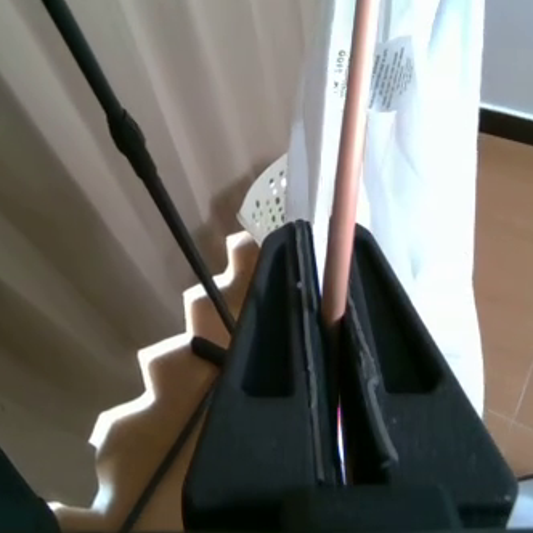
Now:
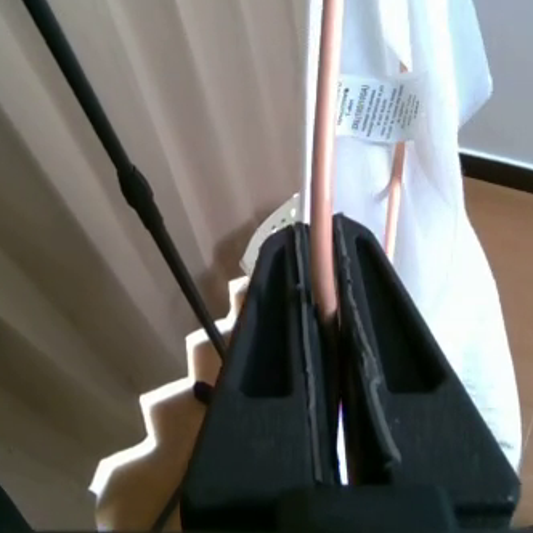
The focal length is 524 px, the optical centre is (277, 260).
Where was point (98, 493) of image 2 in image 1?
[98, 446]
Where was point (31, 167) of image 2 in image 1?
[15, 115]
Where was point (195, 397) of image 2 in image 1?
[193, 352]
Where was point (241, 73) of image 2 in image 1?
[236, 16]
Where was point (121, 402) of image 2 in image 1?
[118, 358]
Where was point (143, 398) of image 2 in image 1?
[141, 354]
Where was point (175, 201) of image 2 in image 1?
[169, 153]
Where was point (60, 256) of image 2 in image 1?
[50, 209]
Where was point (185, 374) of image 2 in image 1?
[183, 330]
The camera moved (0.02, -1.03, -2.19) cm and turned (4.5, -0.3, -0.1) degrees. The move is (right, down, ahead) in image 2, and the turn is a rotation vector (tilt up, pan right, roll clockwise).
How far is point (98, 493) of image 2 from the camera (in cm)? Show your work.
Match in image 1: (98, 446)
Lens distortion: small
With the camera's turn undone = (98, 446) rotated by (-4.5, 0.3, 0.1) degrees = (95, 493)
Disparity in x = 95 − 98 = -3 px, too small to triangulate
Depth ≈ 120.5 cm
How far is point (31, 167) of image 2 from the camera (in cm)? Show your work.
Match in image 1: (15, 115)
Lens distortion: small
With the camera's turn undone = (15, 115) rotated by (-4.5, 0.3, 0.1) degrees = (23, 158)
Disparity in y = 158 − 167 = -9 px, too small to triangulate
Depth ≈ 77.3 cm
